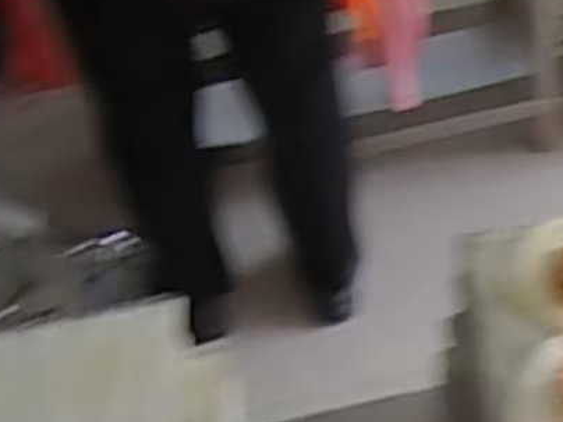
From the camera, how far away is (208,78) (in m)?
1.544

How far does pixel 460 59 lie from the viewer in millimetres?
1858

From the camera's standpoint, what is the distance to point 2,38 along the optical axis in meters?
1.477

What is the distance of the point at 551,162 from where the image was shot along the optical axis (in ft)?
6.394

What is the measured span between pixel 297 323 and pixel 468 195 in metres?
0.427

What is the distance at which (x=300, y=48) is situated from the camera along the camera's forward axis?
57.64 inches

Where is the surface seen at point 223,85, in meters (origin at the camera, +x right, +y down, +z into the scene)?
(-0.084, -0.194, 1.555)

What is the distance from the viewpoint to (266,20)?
1.427 m

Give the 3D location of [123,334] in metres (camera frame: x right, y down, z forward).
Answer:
(-0.113, 0.092, 0.758)

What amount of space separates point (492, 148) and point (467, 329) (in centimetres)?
129.9

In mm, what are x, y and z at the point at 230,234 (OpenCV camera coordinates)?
(-83, 42, 1761)

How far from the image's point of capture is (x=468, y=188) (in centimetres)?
194.1

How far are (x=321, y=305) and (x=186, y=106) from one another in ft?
1.452

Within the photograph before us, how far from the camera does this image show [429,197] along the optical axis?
1.912 metres

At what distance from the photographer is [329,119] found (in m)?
1.563

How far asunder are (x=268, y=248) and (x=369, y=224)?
0.199 m

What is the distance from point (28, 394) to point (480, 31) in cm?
131.7
